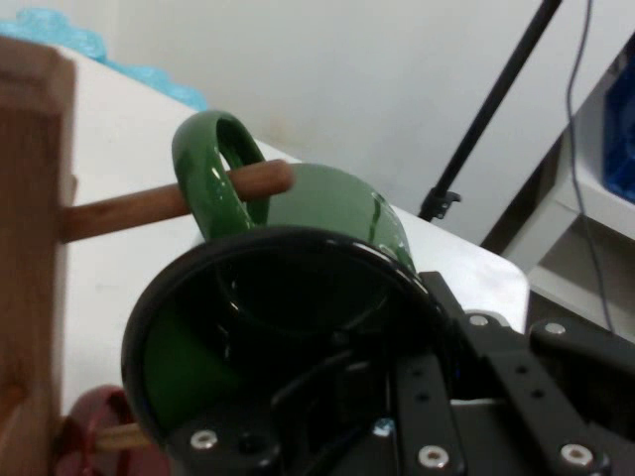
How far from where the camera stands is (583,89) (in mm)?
901

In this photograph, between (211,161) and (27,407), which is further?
(27,407)

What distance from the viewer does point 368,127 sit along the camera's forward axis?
106.9 centimetres

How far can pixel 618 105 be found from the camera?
1.165 metres

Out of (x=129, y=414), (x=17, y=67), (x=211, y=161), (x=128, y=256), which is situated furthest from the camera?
(x=128, y=256)

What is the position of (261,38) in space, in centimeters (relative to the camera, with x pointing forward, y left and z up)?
(102.5, 9.6, 33.9)

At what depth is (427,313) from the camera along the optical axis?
0.485 ft

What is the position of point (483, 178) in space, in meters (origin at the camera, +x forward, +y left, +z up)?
(1.046, -0.287, 0.101)

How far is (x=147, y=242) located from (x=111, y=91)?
0.209 meters

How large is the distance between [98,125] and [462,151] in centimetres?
42.1

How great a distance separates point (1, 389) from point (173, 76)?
101.4cm

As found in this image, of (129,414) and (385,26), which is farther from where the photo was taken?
(385,26)

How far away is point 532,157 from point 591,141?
0.593 ft

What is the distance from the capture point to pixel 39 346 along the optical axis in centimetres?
18.2

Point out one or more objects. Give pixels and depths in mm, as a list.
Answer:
- peg (150,207): 155 mm

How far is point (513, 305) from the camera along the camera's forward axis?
599 mm

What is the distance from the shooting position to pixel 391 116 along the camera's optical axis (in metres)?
1.042

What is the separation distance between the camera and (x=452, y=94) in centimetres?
98.5
